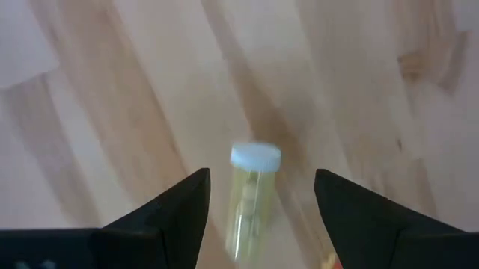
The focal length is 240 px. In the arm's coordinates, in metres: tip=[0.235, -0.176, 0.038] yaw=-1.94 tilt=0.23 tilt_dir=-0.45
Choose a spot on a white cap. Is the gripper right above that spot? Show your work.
White cap: pixel (256, 157)
Where the gripper would land: (259, 166)
Offset right in the picture ≈ -0.002 m
Offset up in the picture ≈ 0.005 m
Picture right, in the arm's axes = (cos(yaw), sin(yaw)) = (cos(-1.94), sin(-1.94)) = (-0.361, -0.933)
Picture up, in the arm's axes = (-sin(yaw), cos(yaw)) = (0.933, -0.361)
Move = offset right * picture right + offset up * picture up = -0.002 * (-0.361, -0.933) + 0.005 * (0.933, -0.361) = (0.005, 0.000) m
Goal = tip + move = (0.235, -0.176) + (0.005, 0.000) = (0.240, -0.176) m
Distance to move = sqrt(0.005^2 + 0.000^2) = 0.005 m
Lined up (within 0.02 m)? 0.005 < 0.02, so yes
